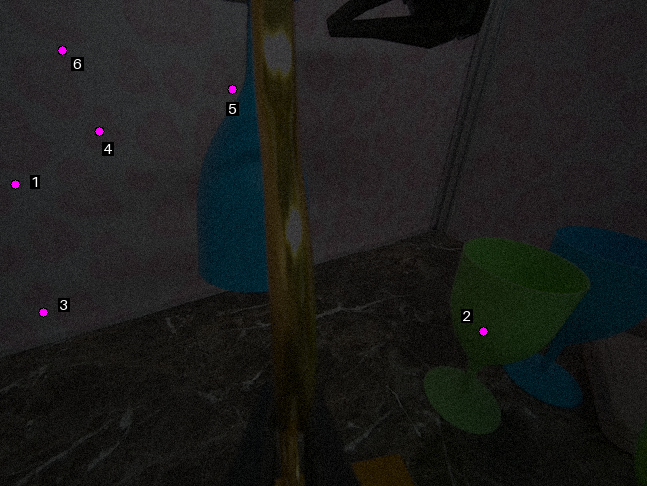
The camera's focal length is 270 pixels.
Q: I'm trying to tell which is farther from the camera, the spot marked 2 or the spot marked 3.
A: The spot marked 3
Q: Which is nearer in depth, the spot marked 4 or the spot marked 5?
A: The spot marked 4
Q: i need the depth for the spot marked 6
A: 10.5 inches
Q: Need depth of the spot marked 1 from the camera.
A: 10.9 inches
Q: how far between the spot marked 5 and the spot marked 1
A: 11.5 inches
